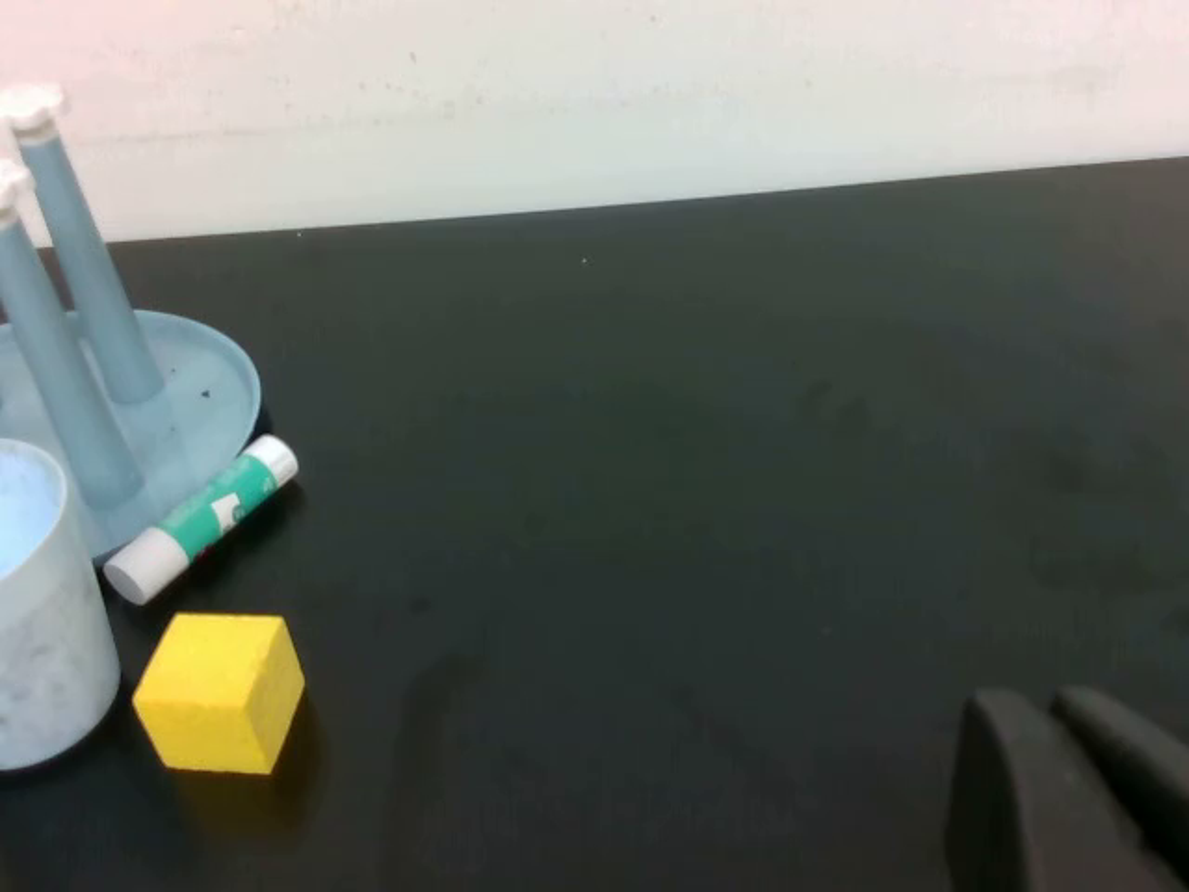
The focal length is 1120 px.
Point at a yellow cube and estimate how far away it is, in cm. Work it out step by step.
Position in the image: (222, 692)
Opposite edges: (137, 689), (302, 697)
Apparent span = sqrt((302 - 137)**2 + (697 - 689)**2) = 165 px
Real span ~ 4.3 cm
Distance from the camera = focal length * real span / apparent span = 1120 * 4.3 / 165 = 29.2 cm
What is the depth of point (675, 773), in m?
0.292
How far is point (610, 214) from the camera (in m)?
0.508
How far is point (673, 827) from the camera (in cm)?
28.2
